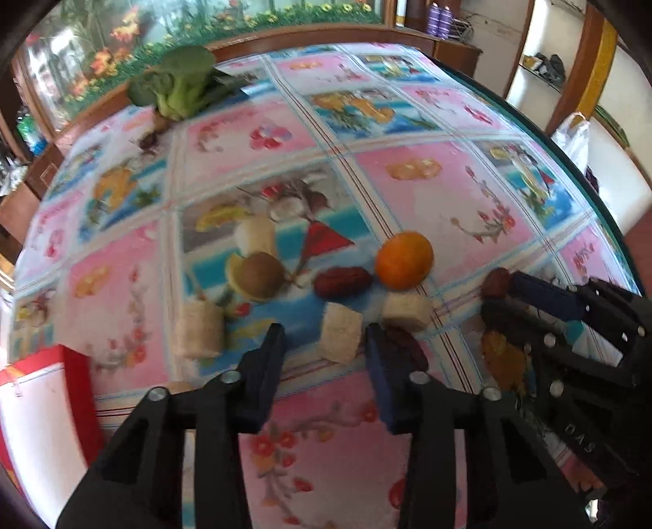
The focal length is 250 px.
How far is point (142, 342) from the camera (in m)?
0.12
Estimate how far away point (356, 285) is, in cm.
12.6
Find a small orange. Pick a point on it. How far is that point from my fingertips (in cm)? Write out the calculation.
Where the fingertips would meet: at (322, 333), depth ≈ 13.1 cm
Small orange: at (404, 261), depth ≈ 11.3 cm
Forward = object depth − fingertip depth = 11.3 − 13.1 = -1.8 cm
Right of the fingertips ≈ 3.8 cm
Down from the fingertips ≈ -3.8 cm
Straight-line distance = √(forward² + right² + down²) = √((-1.8)² + 3.8² + (-3.8)²) = 5.7 cm
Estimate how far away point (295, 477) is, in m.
0.09
